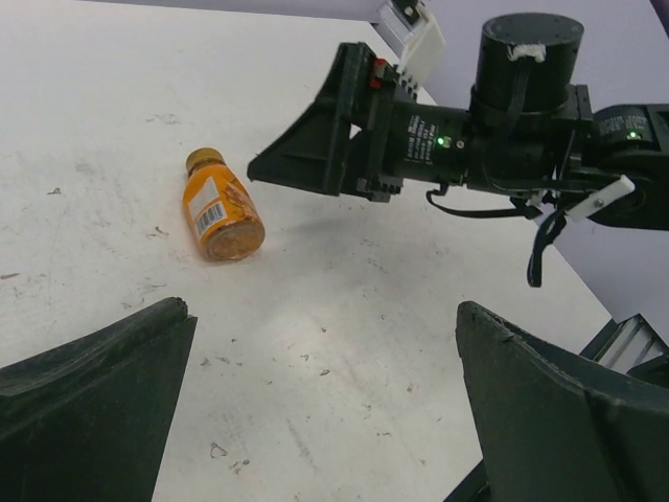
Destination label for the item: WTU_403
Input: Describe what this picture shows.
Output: A robot arm with a pointed gripper reaches over a scuffed table towards a small bottle, with two more gripper fingers at the bottom of the view.
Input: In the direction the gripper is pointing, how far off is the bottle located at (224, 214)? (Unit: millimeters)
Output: ~202 millimeters
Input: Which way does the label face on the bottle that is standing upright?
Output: The bottle isn't standing upright; it is lying on its side with its barcode label visible.
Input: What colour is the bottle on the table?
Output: Orange
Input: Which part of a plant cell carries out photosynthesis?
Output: The chloroplast
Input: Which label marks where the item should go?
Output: The item should go to the place labelled WTU_403.
